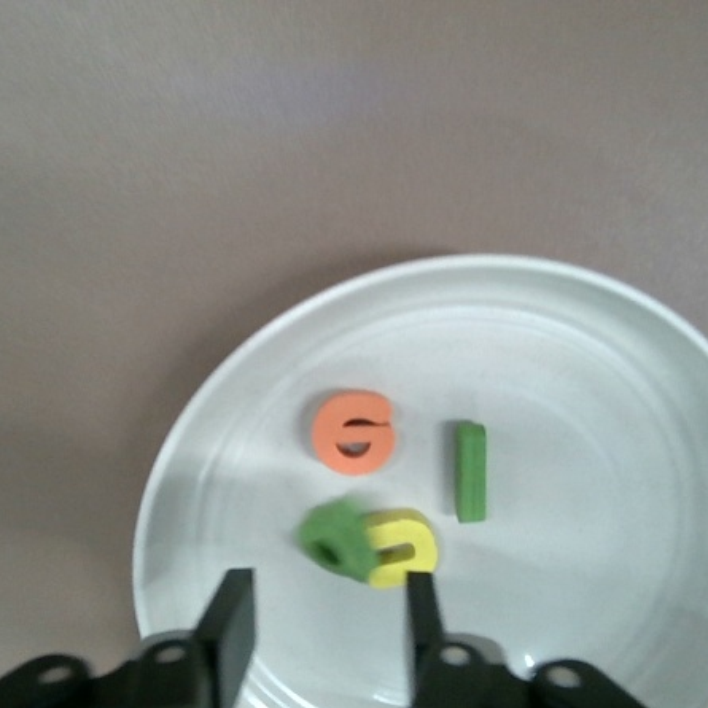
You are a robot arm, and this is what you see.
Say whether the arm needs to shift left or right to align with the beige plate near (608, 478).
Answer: Compared with the jaws, the beige plate near (608, 478) is off to the right.
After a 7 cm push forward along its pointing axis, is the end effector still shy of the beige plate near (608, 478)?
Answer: nope
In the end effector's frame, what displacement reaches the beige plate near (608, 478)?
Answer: Measured from the fingertips in the end effector's frame, the beige plate near (608, 478) lies 8.9 cm to the right, 2.4 cm up and 4.0 cm forward.
